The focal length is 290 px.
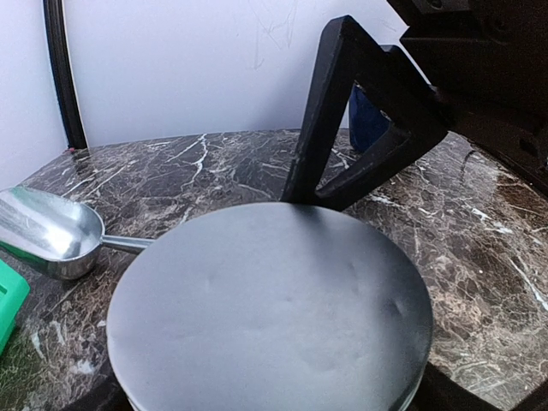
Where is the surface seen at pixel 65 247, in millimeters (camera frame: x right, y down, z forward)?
(-143, 29, 174)

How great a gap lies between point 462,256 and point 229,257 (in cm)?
16.8

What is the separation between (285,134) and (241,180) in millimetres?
153

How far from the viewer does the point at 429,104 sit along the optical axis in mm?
103

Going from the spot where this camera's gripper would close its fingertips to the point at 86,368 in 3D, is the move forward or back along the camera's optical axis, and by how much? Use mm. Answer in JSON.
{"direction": "forward", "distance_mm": 21}

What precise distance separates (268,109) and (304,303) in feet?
1.568

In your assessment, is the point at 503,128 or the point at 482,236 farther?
the point at 482,236

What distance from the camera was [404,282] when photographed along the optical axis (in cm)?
6.9

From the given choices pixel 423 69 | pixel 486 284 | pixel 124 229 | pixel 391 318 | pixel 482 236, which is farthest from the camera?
pixel 124 229

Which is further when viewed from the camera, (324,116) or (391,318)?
(324,116)

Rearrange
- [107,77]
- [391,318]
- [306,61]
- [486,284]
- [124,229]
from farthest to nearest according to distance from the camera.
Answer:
[107,77] → [306,61] → [124,229] → [486,284] → [391,318]

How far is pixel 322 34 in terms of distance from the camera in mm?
98

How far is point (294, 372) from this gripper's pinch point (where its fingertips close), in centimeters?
4.5

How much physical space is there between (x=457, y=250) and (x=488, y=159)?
0.736 feet

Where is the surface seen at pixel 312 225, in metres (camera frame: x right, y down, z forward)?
(0.014, 0.006, 0.089)

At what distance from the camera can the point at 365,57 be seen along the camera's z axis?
0.293 feet

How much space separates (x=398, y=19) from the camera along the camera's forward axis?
0.399 metres

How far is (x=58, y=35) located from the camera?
41.7 centimetres

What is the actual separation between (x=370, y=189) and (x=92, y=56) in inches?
23.73

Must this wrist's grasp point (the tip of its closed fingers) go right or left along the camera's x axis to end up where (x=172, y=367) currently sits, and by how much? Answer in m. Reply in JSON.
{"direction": "left", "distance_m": 0.022}

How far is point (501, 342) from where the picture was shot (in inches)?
4.18

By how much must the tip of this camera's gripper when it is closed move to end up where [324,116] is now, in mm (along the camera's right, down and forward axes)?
(17, -84, 2)

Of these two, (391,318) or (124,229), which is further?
(124,229)

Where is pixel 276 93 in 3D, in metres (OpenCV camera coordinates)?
(0.015, -0.196, 0.487)

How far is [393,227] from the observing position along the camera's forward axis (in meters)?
0.204

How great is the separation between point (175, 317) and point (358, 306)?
4.3 cm

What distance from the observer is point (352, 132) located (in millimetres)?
330
